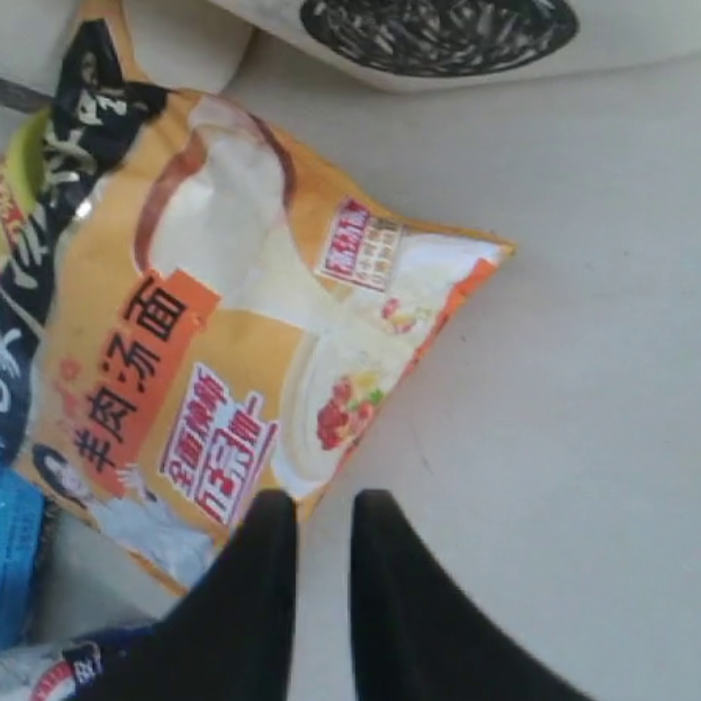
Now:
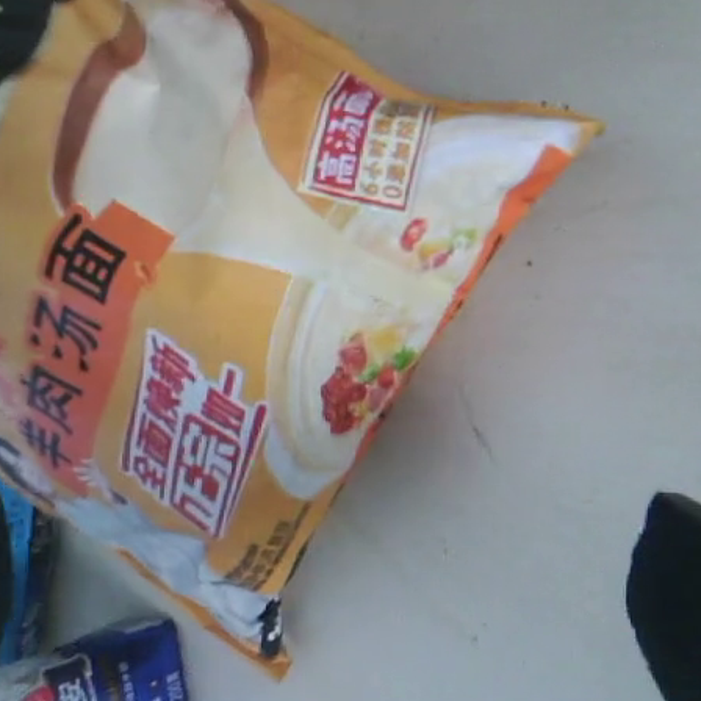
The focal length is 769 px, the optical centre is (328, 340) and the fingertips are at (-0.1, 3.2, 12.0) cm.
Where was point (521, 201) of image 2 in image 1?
[461, 294]
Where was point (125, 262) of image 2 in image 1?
[186, 312]
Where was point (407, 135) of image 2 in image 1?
[390, 243]
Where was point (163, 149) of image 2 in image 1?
[216, 235]
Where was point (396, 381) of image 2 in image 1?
[370, 413]
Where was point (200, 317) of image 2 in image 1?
[236, 356]
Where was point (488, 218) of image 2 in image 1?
[439, 303]
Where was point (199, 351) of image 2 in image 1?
[232, 381]
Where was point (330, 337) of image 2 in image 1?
[328, 376]
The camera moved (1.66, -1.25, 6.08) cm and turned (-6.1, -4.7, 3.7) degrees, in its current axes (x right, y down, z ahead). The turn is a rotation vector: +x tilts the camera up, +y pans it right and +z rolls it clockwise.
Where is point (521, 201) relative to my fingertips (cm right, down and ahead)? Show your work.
Same point in image 1: (461, 294)
Lens distortion: small
Corrected for the turn = (461, 294) rotated by (6.1, 4.7, -3.7) degrees = (523, 199)
Disparity in x = 523 - 521 = 2 px, too small to triangulate
Depth by eye ≈ 14.0 cm
Right of the camera = (x - centre x) × depth / focal length = (521 - 328) × 14.0 / 769 = 3.5 cm
Down from the camera = (y - centre y) × depth / focal length = (201 - 340) × 14.0 / 769 = -2.5 cm
Offset = (right, down, depth) - fingertips = (3.5, -2.5, 14.0) - (-0.1, 3.2, 12.0) = (3.6, -5.7, 2.0) cm
Between the fingers? no
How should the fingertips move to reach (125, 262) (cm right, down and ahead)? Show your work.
Same point in image 1: (186, 312)
Lens distortion: small
Corrected for the turn = (186, 312) rotated by (6.1, 4.7, -3.7) degrees = (245, 237)
Disparity in x = 245 - 125 = 120 px
Pixels from centre = 245 - 328 = -83 px
Depth = (focal length × move right - pixels from centre × move ahead) / disparity = (769 × 1.66 - (-83) × 6.08) / 120 = (1276.54 - (-504.64)) / 120 = 1781.18 / 120 = 14.8 cm
Right of the camera = (x - centre x) × depth / focal length = (125 - 328) × 14.8 / 769 = -3.9 cm
Down from the camera = (y - centre y) × depth / focal length = (262 - 340) × 14.8 / 769 = -1.5 cm
Offset = (right, down, depth) - fingertips = (-3.9, -1.5, 14.8) - (-0.1, 3.2, 12.0) = (-3.8, -4.7, 2.8) cm
Between the fingers? no
